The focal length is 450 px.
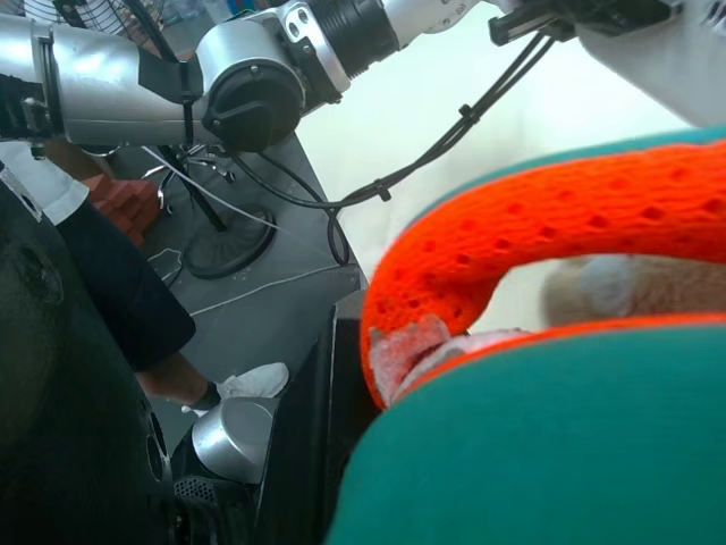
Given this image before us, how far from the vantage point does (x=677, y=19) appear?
0.570 ft

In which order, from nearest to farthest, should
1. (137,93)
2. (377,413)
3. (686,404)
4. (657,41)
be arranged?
(686,404)
(377,413)
(657,41)
(137,93)

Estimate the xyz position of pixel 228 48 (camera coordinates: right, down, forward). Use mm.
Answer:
(-74, -129, 256)

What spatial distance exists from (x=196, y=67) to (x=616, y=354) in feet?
0.94

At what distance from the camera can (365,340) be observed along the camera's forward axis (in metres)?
0.06

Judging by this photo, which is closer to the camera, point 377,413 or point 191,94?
point 377,413

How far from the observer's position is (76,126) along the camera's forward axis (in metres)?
0.26

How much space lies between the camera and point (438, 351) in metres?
0.06

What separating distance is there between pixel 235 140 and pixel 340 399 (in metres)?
0.25

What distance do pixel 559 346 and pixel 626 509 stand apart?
16 millimetres

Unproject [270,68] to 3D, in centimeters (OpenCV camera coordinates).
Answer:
(-5.0, -11.7, 25.6)

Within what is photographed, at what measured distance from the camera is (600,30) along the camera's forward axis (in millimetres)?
202

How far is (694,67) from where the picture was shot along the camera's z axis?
0.17 meters

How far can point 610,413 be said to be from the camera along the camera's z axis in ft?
0.15

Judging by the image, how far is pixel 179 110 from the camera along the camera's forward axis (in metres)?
0.27

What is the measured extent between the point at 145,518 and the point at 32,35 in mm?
270

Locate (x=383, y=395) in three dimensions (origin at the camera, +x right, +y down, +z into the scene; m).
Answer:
(0.004, 0.017, 0.062)

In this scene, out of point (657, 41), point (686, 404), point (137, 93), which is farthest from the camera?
point (137, 93)

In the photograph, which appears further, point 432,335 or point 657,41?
point 657,41

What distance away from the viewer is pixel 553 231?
5.6 cm

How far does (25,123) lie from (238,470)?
1.076 feet

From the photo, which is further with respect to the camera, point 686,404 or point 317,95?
point 317,95

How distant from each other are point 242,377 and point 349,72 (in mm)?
1067
